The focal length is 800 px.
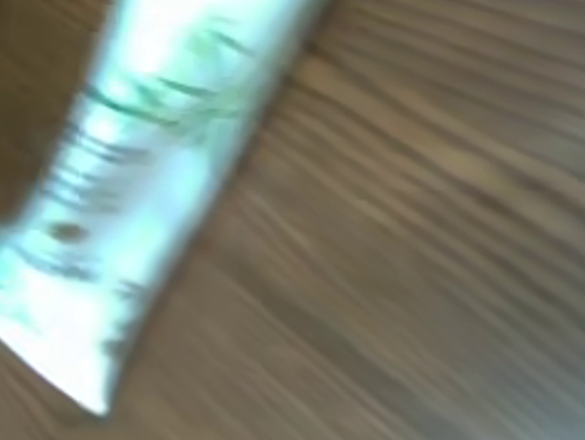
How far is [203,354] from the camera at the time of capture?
272 millimetres

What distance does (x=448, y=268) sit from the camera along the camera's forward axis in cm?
21.6

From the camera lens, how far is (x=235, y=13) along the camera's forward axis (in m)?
0.20

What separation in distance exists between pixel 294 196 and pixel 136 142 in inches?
2.01

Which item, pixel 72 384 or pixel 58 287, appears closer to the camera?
pixel 58 287

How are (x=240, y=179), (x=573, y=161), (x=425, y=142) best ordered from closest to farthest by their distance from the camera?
(x=573, y=161), (x=425, y=142), (x=240, y=179)

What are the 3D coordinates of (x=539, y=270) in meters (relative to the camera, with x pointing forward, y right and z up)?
(0.202, 0.060, -0.012)

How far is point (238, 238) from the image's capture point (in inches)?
10.13

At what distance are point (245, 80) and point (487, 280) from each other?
8.3cm

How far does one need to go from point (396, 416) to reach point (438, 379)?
0.02 metres

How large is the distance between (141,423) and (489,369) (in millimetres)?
136

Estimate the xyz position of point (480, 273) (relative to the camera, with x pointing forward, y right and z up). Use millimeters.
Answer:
(211, 48, -13)

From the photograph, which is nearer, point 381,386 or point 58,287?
point 381,386

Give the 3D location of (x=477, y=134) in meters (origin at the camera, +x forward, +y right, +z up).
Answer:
(0.208, 0.047, 0.022)

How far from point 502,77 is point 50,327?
0.17 m

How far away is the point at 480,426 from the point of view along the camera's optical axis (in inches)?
8.52

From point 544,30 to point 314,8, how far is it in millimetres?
62

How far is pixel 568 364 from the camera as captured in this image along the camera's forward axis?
20.1 centimetres

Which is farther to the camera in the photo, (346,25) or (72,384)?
(72,384)

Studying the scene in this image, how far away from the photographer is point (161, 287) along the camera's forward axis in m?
0.28

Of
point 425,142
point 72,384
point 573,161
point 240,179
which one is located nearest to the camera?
point 573,161

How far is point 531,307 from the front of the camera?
205 mm

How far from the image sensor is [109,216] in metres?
0.24
